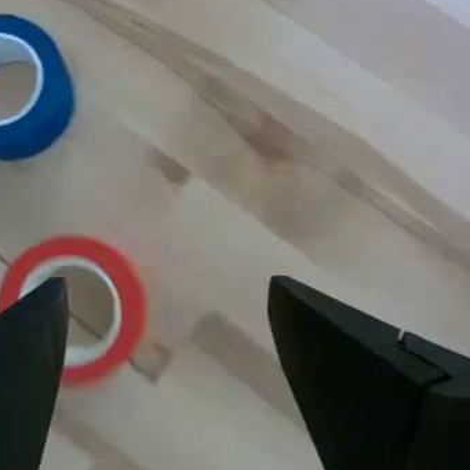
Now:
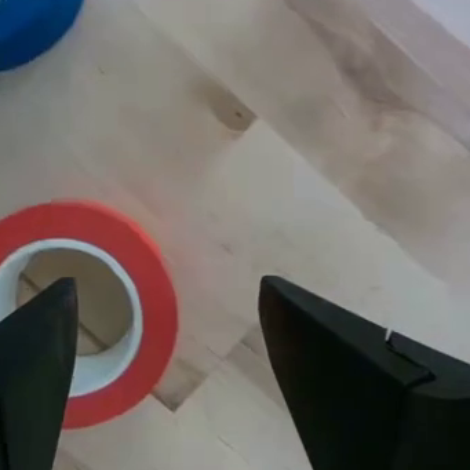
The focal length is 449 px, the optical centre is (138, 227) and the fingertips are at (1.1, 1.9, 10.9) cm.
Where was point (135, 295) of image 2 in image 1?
[115, 293]
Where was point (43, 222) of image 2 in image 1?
[53, 249]
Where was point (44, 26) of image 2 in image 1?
[50, 130]
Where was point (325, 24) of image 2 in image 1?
[229, 110]
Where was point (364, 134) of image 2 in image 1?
[265, 178]
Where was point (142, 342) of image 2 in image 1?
[121, 327]
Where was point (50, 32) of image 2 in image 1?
[54, 133]
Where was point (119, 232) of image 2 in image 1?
[104, 252]
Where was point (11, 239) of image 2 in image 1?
[32, 262]
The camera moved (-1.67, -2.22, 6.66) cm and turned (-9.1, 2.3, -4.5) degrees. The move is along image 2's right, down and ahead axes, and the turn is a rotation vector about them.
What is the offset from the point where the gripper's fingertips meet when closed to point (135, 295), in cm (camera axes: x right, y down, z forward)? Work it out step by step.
Same point in image 1: (115, 293)
Lens distortion: small
With the camera's turn undone = (115, 293) rotated by (9.1, -2.3, 4.5) degrees = (95, 219)
Parallax in y = 219 - 295 = -76 px
Pixels from centre = 219 - 227 = -8 px
Depth = (focal length × move down - pixels from centre × move ahead) / parallax = (449 × (-2.22) - (-8) × 6.66) / (-76) = (-996.78 - (-53.28)) / (-76) = -943.5 / (-76) = 12.4 cm
Right of the camera = (x - centre x) × depth / focal length = (135 - 138) × 12.4 / 449 = -0.1 cm
Down from the camera = (y - centre y) × depth / focal length = (295 - 227) × 12.4 / 449 = 1.9 cm
From the fingertips = (right, down, depth) - fingertips = (-0.1, 1.9, 12.4) - (1.1, 1.9, 10.9) = (-1.2, 0.0, 1.5) cm
Would the fingertips close on that exact spot? maybe
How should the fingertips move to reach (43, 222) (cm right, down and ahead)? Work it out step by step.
Same point in image 1: (53, 249)
Lens distortion: small
With the camera's turn undone = (53, 249) rotated by (9.1, -2.3, 4.5) degrees = (35, 170)
Parallax in y = 170 - 222 = -52 px
Pixels from centre = 170 - 227 = -57 px
Depth = (focal length × move down - pixels from centre × move ahead) / parallax = (449 × (-2.22) - (-57) × 6.66) / (-52) = (-996.78 - (-379.62)) / (-52) = -617.16 / (-52) = 11.9 cm
Right of the camera = (x - centre x) × depth / focal length = (43 - 138) × 11.9 / 449 = -2.5 cm
Down from the camera = (y - centre y) × depth / focal length = (222 - 227) × 11.9 / 449 = -0.1 cm
From the fingertips = (right, down, depth) - fingertips = (-2.5, -0.1, 11.9) - (1.1, 1.9, 10.9) = (-3.6, -2.0, 1.0) cm
Would the fingertips close on that exact spot? no
